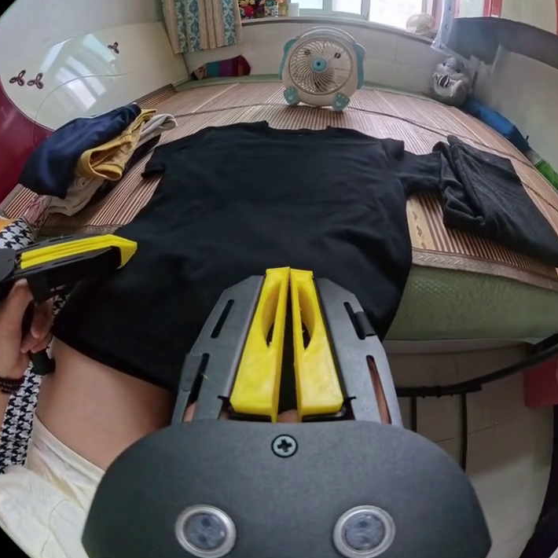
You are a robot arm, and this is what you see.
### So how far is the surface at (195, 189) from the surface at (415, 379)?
107.4 centimetres.

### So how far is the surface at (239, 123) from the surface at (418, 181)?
57.5 centimetres.

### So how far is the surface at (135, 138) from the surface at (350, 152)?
68.4 centimetres.

